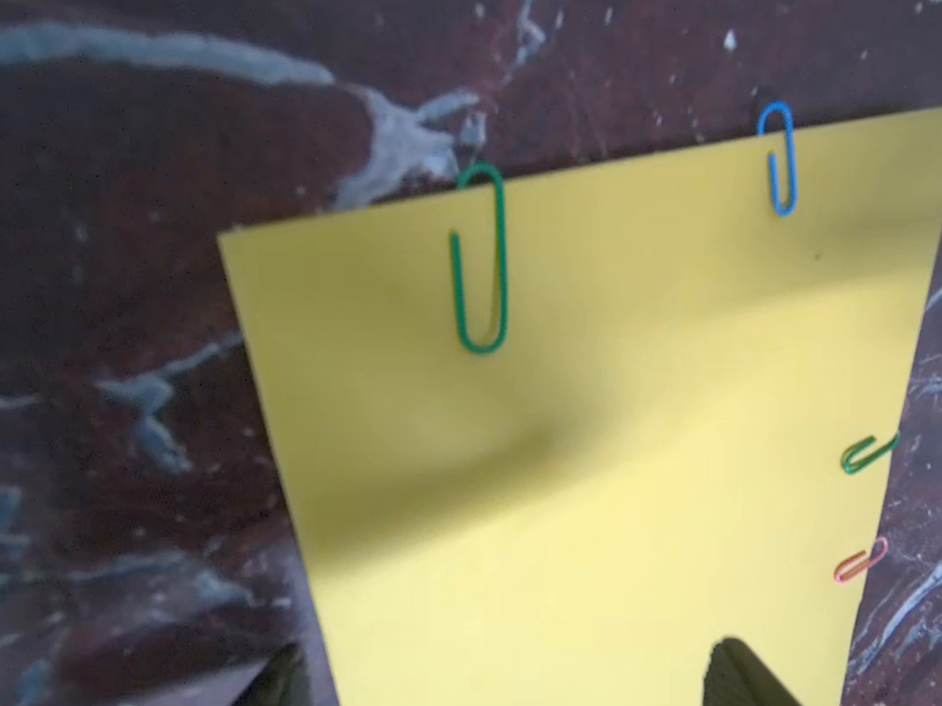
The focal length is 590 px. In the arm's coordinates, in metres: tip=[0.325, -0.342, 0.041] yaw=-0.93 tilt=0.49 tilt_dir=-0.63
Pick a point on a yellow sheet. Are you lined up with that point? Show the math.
Yellow sheet: at (581, 491)
Where the gripper would land: (461, 576)
Error right in the image ≈ 0.026 m
Error up in the image ≈ 0.011 m
Image right, in the arm's axes = (cos(yaw), sin(yaw)) = (cos(-0.93), sin(-0.93)) = (0.598, -0.802)
Image up, in the arm's axes = (-sin(yaw), cos(yaw)) = (0.802, 0.598)
Move = error right * image right + error up * image up = 0.026 * (0.598, -0.802) + 0.011 * (0.802, 0.598) = (0.024, -0.014) m
Goal = tip + move = (0.325, -0.342) + (0.024, -0.014) = (0.349, -0.356) m
Distance to move = sqrt(0.024^2 + (-0.014)^2) = 0.028 m
Lined up (within 0.02 m)? 0.028 >= 0.02, so no
